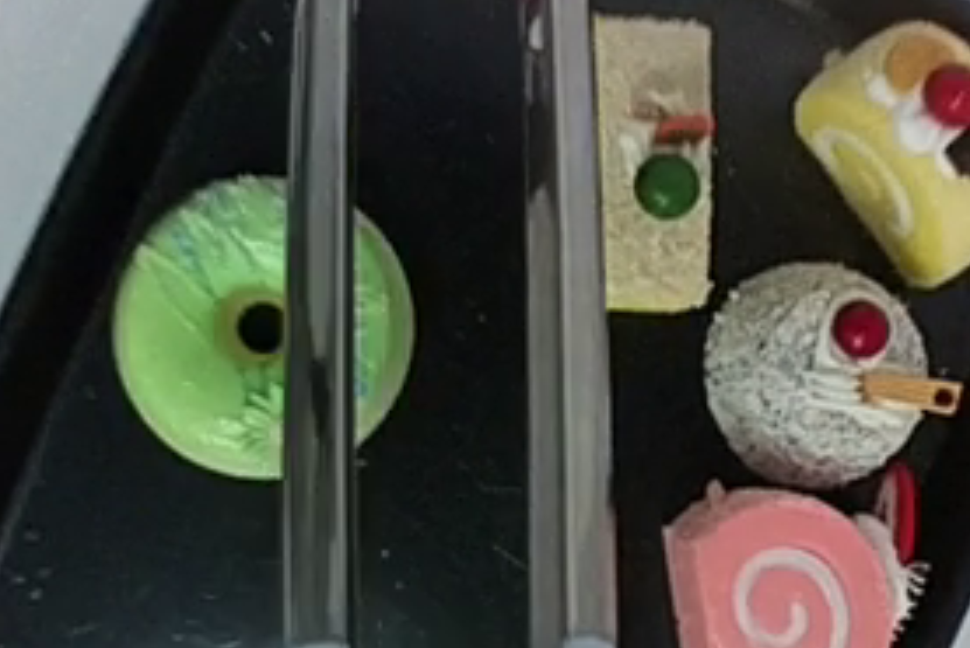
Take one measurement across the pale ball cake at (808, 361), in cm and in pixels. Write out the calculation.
Real size ≈ 5.5 cm
Edge pixels: (763, 270), (867, 477)
Size in pixels = √((867 − 763)² + (477 − 270)²) = 232 px
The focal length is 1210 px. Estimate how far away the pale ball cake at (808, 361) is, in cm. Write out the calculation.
Distance = focal length × real size ÷ size in pixels = 1210 × 5.5 ÷ 232 = 28.7 cm
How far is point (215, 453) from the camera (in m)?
0.262
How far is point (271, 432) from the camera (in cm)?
25.6
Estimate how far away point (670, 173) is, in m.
0.253
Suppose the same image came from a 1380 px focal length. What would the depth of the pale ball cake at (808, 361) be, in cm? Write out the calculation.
Distance = focal length × real size ÷ size in pixels = 1380 × 5.5 ÷ 232 = 32.7 cm
